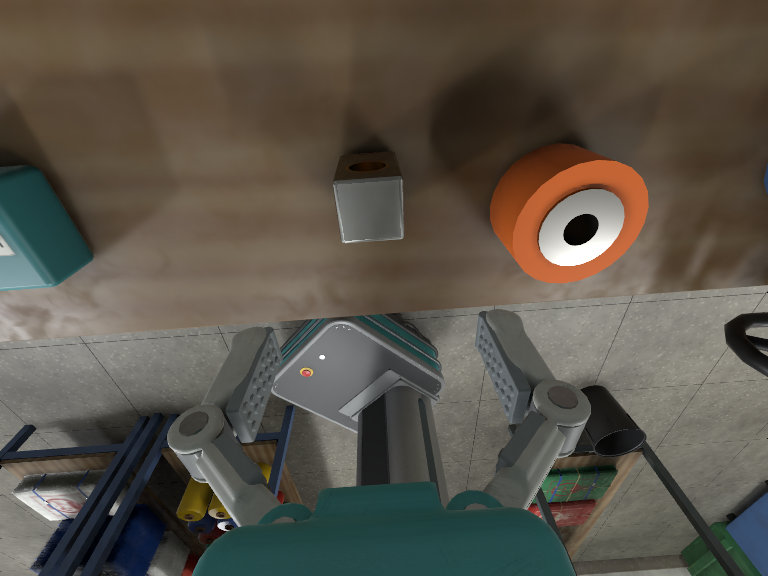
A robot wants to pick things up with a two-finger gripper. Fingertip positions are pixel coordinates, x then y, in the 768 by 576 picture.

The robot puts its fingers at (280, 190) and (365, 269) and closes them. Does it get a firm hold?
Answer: No

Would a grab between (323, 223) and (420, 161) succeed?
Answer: Yes

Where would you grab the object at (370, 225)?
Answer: [[324, 199], [415, 190]]

